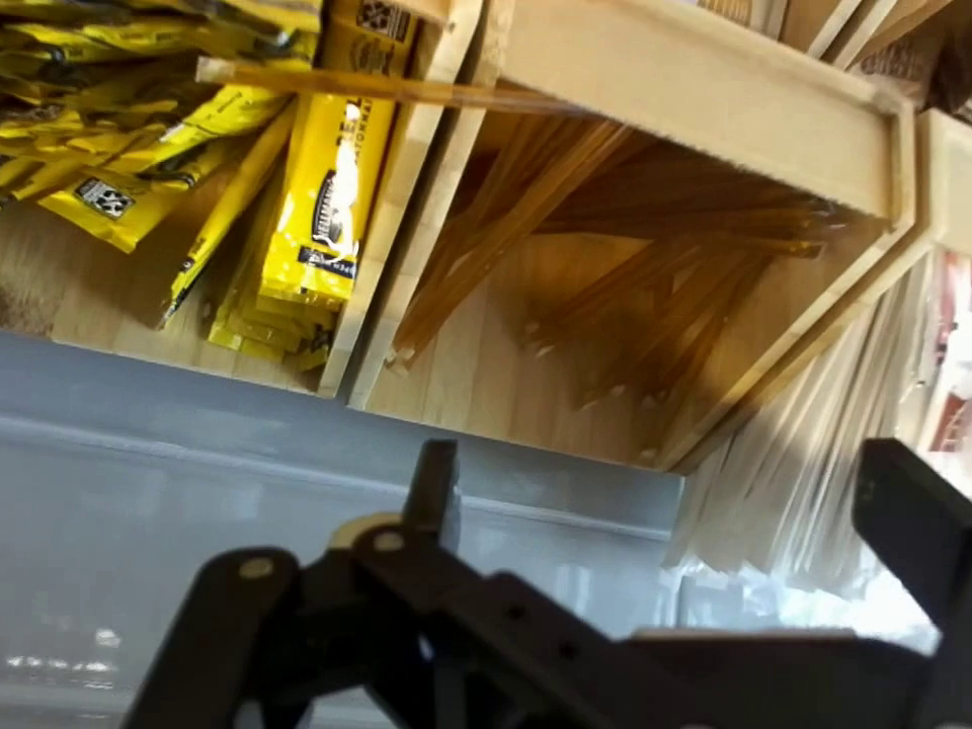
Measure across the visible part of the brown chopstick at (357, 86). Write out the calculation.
True span ≈ 10.9 cm
Endpoints: (197, 70), (592, 111)
Span in pixels = sqrt((592 - 197)^2 + (111 - 70)^2) = 397 px
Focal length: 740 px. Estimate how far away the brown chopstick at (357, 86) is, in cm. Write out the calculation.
Depth = focal length * true span / span in pixels = 740 * 10.9 / 397 = 20.3 cm
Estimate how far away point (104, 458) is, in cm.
31.5
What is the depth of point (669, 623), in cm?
40.0
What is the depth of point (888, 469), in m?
0.146
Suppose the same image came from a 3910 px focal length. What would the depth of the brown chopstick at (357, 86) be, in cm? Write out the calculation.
Depth = focal length * true span / span in pixels = 3910 * 10.9 / 397 = 107.4 cm
